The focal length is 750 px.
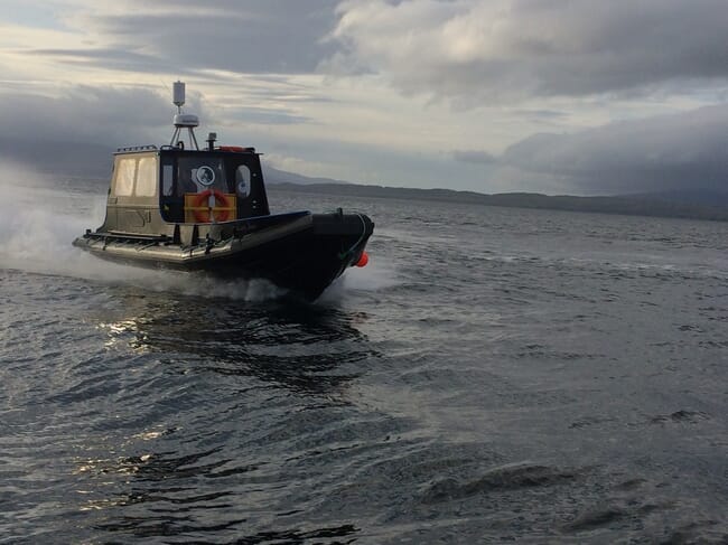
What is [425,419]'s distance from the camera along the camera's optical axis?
8617mm

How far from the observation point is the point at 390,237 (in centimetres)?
4434

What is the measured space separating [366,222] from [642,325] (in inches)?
269

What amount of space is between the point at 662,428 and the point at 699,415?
1007mm

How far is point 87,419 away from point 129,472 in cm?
161

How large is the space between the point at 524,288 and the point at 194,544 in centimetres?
1816

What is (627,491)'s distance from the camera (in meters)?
6.74

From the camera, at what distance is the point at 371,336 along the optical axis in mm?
13625

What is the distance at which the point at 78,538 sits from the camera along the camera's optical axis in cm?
540

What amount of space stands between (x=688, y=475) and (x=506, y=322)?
859 cm

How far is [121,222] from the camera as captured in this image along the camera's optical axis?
18.8 m

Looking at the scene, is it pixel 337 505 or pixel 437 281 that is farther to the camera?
pixel 437 281

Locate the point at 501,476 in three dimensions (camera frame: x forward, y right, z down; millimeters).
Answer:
(6930, 1270, 1886)

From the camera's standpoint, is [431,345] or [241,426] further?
[431,345]

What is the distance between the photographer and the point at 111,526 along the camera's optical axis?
562 centimetres

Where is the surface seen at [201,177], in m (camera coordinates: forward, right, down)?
(17.41, -3.79, -2.21)

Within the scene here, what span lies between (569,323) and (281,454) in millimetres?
10524

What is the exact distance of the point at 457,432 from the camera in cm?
816

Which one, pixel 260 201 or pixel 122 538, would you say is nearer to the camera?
pixel 122 538

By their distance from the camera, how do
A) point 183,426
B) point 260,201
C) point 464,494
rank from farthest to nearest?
1. point 260,201
2. point 183,426
3. point 464,494

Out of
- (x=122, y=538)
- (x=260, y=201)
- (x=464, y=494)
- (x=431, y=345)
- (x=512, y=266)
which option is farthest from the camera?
(x=512, y=266)

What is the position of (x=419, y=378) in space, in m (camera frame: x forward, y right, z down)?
(10.57, 0.78, 1.50)

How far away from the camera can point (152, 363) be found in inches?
417
